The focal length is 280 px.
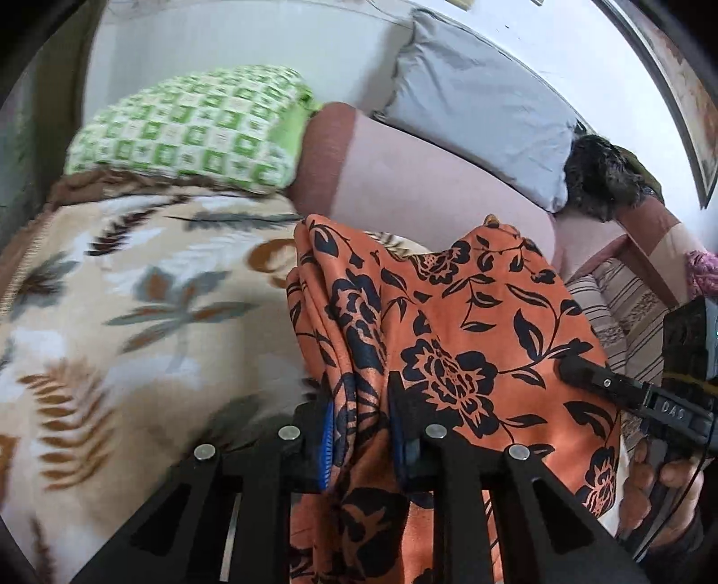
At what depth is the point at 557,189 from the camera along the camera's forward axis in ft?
2.156

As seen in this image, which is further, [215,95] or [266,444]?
[215,95]

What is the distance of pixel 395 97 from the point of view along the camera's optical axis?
499mm

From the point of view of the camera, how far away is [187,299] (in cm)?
28.6

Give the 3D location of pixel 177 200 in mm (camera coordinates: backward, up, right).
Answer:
(-360, 179, -298)

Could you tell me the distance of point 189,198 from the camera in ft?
1.212

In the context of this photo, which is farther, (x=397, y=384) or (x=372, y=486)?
(x=397, y=384)

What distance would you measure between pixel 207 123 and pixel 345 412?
48.3 cm

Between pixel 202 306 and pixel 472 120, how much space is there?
2.280 feet

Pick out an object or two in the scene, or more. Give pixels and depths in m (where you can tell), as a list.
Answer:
- leaf-patterned blanket (135, 292): 0.260 m
- green checked pillow (189, 126): 0.322 m
- grey pillow (476, 99): 0.489 m
- orange floral garment (449, 315)
- pink bolster (426, 180): 0.531 m

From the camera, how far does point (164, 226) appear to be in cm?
33.8

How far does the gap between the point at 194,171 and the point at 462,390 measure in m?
0.474

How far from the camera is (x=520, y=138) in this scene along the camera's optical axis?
1.783 feet

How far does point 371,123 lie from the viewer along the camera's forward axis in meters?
0.518

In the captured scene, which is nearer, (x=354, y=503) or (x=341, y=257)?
(x=354, y=503)

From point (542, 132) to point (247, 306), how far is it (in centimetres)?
85.2

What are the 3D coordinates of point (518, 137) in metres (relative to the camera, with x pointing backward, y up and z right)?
(-0.543, 0.459, 0.433)

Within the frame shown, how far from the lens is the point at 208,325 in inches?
10.94
